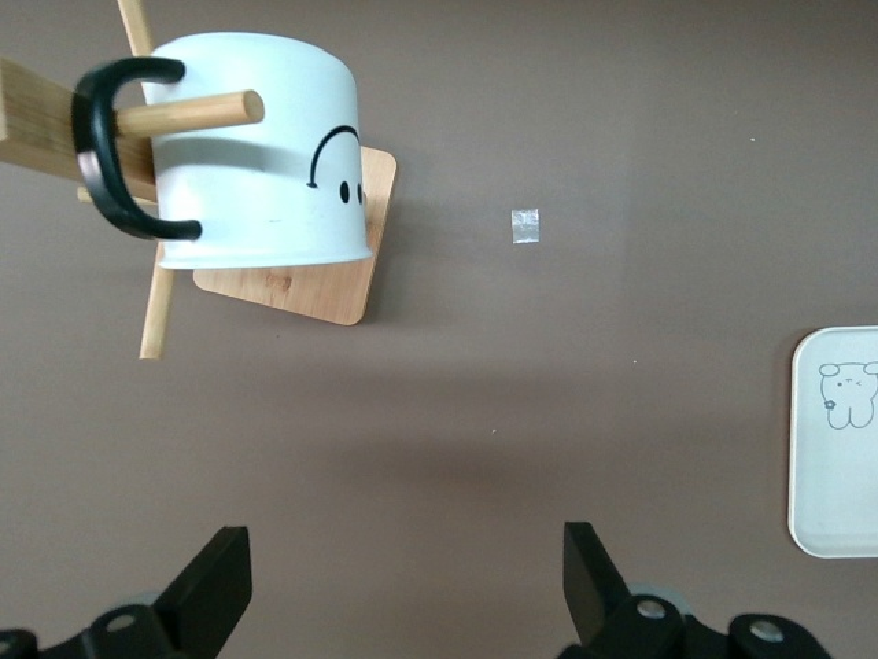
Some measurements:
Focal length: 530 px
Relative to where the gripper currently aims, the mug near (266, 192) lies 2 inches to the left and 4 inches up.
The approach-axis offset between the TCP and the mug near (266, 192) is 2 inches.
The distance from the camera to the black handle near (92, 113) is 7 inches.
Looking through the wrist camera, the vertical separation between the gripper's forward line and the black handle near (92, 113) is 5 inches up.
